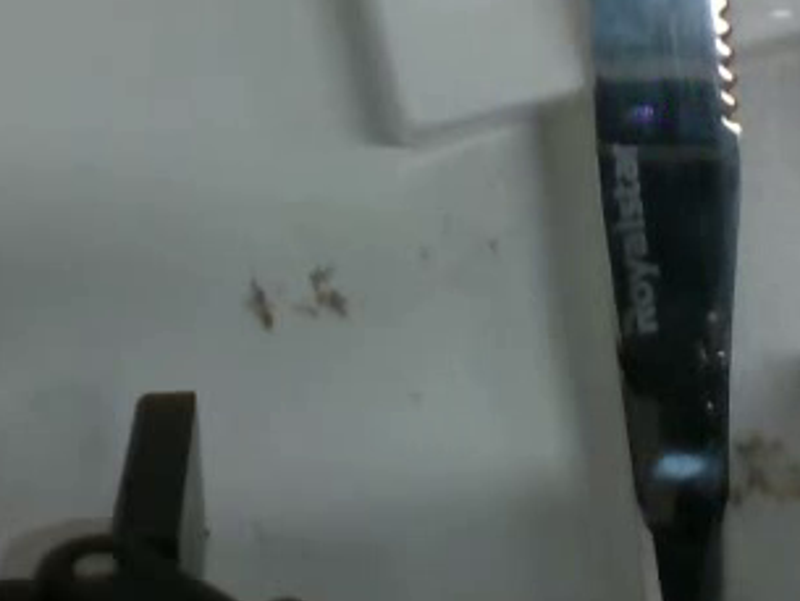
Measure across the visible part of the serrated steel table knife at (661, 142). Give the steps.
Physical size ≈ 1.7 cm
Opposite edges: (596, 146), (737, 138)
Apparent size = √((737 - 596)² + (146 - 138)²) = 141 px
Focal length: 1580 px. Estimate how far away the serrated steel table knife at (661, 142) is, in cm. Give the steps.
Distance = focal length × physical size / apparent size = 1580 × 1.7 / 141 = 19.0 cm
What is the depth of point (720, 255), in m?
0.201
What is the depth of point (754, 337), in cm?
21.2
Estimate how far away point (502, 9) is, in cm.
20.1
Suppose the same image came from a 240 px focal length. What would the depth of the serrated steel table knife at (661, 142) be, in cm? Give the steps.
Distance = focal length × physical size / apparent size = 240 × 1.7 / 141 = 2.9 cm
